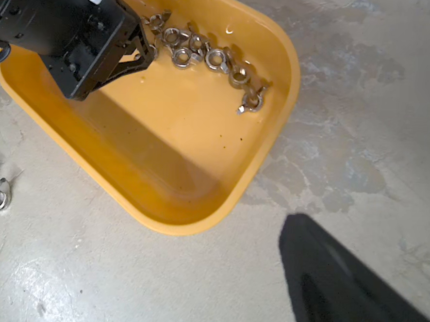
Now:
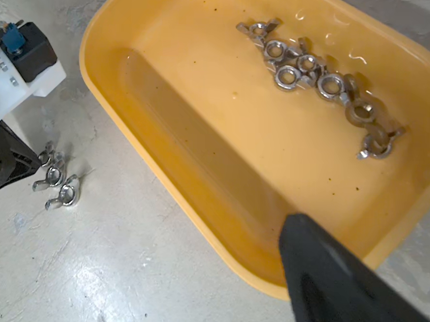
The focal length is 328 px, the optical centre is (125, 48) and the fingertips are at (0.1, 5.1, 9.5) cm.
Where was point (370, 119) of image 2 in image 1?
[245, 81]
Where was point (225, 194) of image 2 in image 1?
[141, 166]
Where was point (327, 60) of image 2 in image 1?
[210, 38]
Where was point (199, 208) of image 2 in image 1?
[118, 185]
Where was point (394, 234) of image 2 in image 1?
[253, 165]
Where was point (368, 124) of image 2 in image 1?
[244, 85]
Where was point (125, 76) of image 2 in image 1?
[46, 78]
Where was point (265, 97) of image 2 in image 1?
[167, 77]
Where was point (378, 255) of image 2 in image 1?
[244, 182]
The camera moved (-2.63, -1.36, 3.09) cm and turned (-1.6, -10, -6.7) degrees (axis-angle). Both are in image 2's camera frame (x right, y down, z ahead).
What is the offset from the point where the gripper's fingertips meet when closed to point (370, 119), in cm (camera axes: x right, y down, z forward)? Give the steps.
In image 1: (245, 81)
Lens distortion: small
With the camera's turn undone = (245, 81) rotated by (1.6, 10, 6.7) degrees = (310, 93)
Shift in x = 310 - 370 = -60 px
Pixels from centre = 310 - 125 = 185 px
Depth = (focal length × move right - pixels from centre × move ahead) / shift = (328 × (-2.63) - 185 × 3.09) / (-60) = (-862.64 - 571.65) / (-60) = -1434.29 / (-60) = 23.9 cm
Right of the camera ≈ 17.9 cm
Down from the camera ≈ 4.9 cm
Offset = (right, down, depth) - fingertips = (17.9, 4.9, 23.9) - (0.1, 5.1, 9.5) = (17.8, -0.2, 14.4) cm
Is that point where the fingertips would close? no
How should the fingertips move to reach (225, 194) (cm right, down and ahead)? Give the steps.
In image 1: (141, 166)
Lens distortion: small
With the camera's turn undone = (141, 166) rotated by (1.6, 10, 6.7) degrees = (185, 162)
Shift in x = 185 - 225 = -40 px
Pixels from centre = 185 - 125 = 60 px
Depth = (focal length × move right - pixels from centre × move ahead) / shift = (328 × (-2.63) - 60 × 3.09) / (-40) = (-862.64 - 185.4) / (-40) = -1048.04 / (-40) = 26.2 cm
Right of the camera ≈ 8.0 cm
Down from the camera ≈ 10.9 cm
Offset = (right, down, depth) - fingertips = (8.0, 10.9, 26.2) - (0.1, 5.1, 9.5) = (7.9, 5.8, 16.7) cm
Is that point where the fingertips would close? no
